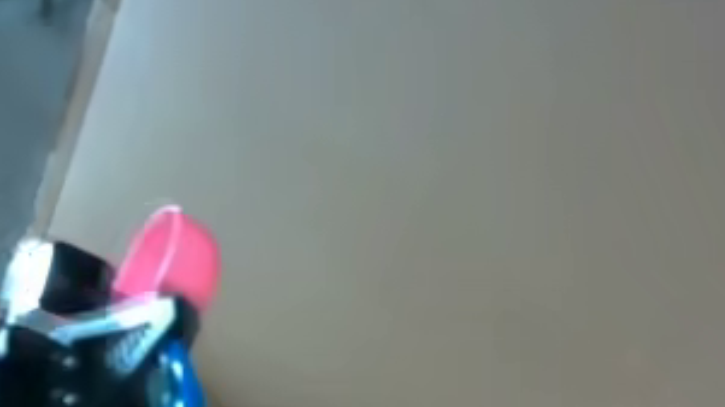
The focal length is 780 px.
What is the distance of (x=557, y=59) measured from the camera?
647 mm

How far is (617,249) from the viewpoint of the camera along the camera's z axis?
70.3cm

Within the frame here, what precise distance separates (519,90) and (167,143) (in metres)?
0.449

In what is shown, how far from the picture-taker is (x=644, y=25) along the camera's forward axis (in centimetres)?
60.0

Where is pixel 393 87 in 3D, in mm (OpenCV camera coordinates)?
(27, -107, 738)

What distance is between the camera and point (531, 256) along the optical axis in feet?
2.468

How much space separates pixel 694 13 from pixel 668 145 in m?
0.107

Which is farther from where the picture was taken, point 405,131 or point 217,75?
point 217,75

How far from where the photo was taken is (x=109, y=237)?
3.591 ft

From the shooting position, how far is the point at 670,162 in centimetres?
64.3

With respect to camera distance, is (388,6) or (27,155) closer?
(388,6)

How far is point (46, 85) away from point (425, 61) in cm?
287.2

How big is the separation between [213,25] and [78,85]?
26.0 cm

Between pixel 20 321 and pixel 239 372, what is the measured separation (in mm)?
752

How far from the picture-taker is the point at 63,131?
1034 millimetres

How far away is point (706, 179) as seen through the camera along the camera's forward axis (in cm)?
63.6

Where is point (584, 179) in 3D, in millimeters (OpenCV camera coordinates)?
(187, -20, 686)

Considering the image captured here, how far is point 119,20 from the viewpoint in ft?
2.886

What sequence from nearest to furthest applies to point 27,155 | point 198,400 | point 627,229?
point 198,400 < point 627,229 < point 27,155

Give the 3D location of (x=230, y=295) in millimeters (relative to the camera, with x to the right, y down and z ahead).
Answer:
(-176, 121, 1016)

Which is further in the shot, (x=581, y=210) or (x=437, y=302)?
(x=437, y=302)

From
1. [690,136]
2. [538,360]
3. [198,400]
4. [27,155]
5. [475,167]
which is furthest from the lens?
[27,155]

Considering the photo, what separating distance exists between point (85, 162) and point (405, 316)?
0.493m
